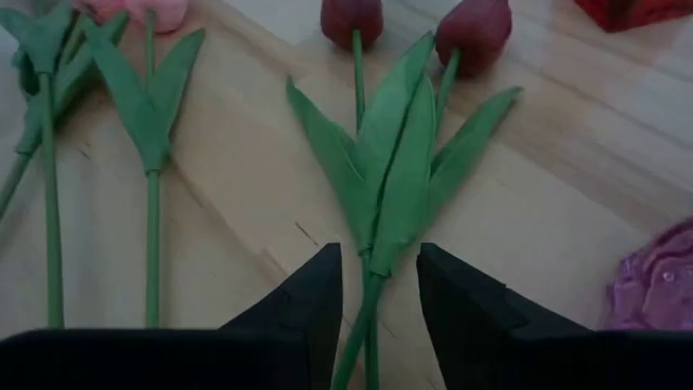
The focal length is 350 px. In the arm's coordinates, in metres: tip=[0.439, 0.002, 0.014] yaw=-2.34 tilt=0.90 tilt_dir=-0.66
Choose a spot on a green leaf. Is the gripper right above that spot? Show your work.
Green leaf: at (458, 156)
Spot straight below the gripper: (385, 273)
Gap right in the picture ≈ 0.033 m
Gap up in the picture ≈ 0.050 m
Picture right, in the arm's axes = (cos(yaw), sin(yaw)) = (cos(-2.34), sin(-2.34)) = (-0.696, -0.718)
Picture up, in the arm's axes = (-sin(yaw), cos(yaw)) = (0.718, -0.696)
Move = gap right * picture right + gap up * picture up = 0.033 * (-0.696, -0.718) + 0.050 * (0.718, -0.696) = (0.013, -0.058) m
Goal = tip + move = (0.439, 0.002) + (0.013, -0.058) = (0.452, -0.056) m
Length of the move = sqrt(0.013^2 + (-0.058)^2) = 0.059 m
Lined up (within 0.02 m)? 0.059 >= 0.02, so no
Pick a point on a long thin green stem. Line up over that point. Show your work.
Long thin green stem: at (450, 70)
Spot straight below the gripper: (385, 273)
Gap right in the picture ≈ 0.035 m
Gap up in the picture ≈ 0.096 m
Picture right, in the arm's axes = (cos(yaw), sin(yaw)) = (cos(-2.34), sin(-2.34)) = (-0.696, -0.718)
Picture up, in the arm's axes = (-sin(yaw), cos(yaw)) = (0.718, -0.696)
Move = gap right * picture right + gap up * picture up = 0.035 * (-0.696, -0.718) + 0.096 * (0.718, -0.696) = (0.045, -0.092) m
Goal = tip + move = (0.439, 0.002) + (0.045, -0.092) = (0.484, -0.090) m
Length of the move = sqrt(0.045^2 + (-0.092)^2) = 0.102 m
Already lined up (within 0.02 m)? 0.102 >= 0.02, so no
